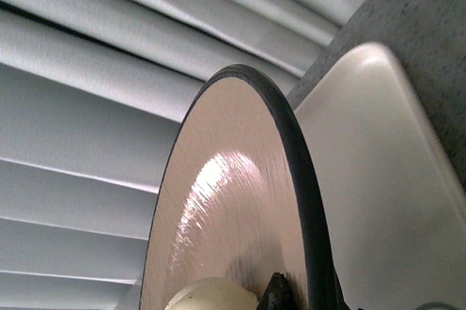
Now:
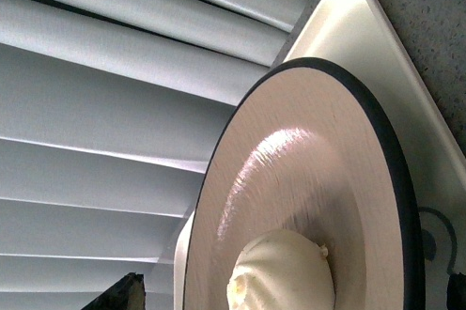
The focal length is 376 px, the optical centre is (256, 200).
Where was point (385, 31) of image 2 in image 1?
[410, 103]
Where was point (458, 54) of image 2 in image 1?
out of view
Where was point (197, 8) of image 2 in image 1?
[209, 46]
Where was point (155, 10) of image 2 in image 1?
[165, 45]
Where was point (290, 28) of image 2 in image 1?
[301, 74]
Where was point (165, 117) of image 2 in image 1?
[161, 146]
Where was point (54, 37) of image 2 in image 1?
[54, 61]
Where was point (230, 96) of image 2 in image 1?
hidden
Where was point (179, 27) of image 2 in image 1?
[188, 63]
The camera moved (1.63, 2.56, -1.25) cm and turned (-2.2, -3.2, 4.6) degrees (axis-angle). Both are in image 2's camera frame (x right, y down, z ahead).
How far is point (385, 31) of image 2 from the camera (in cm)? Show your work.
In image 1: (410, 103)
Lens distortion: small
Without the rotation = (410, 103) rotated by (2.2, 3.2, -4.6) degrees = (428, 71)
Parallax in x = 428 − 385 = 43 px
Pixels from centre = 428 − 256 = 172 px
Depth = (focal length × move right − pixels from centre × move ahead) ÷ parallax = (376 × 1.63 − 172 × (-1.25)) ÷ 43 = (612.88 − (-215)) ÷ 43 = 827.88 ÷ 43 = 19.3 cm
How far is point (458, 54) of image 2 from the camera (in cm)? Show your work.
In image 1: out of view, so can't triangulate
Depth ≈ 15.7 cm
